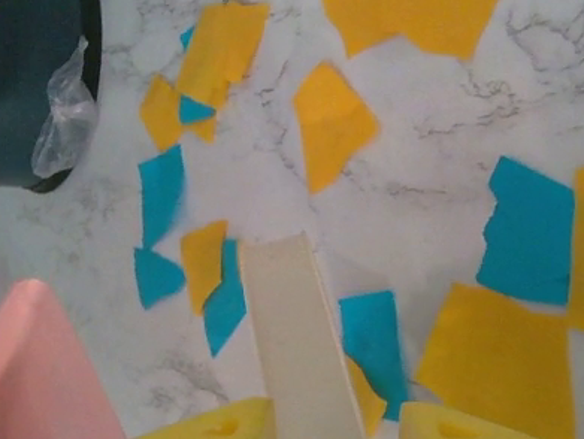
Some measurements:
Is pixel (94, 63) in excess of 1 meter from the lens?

no

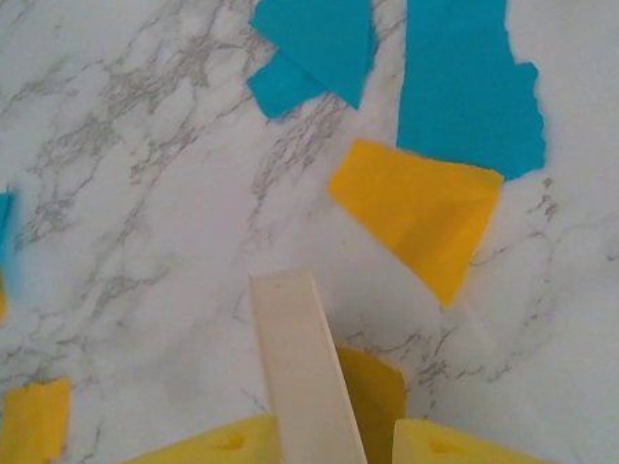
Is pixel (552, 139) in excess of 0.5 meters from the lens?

no

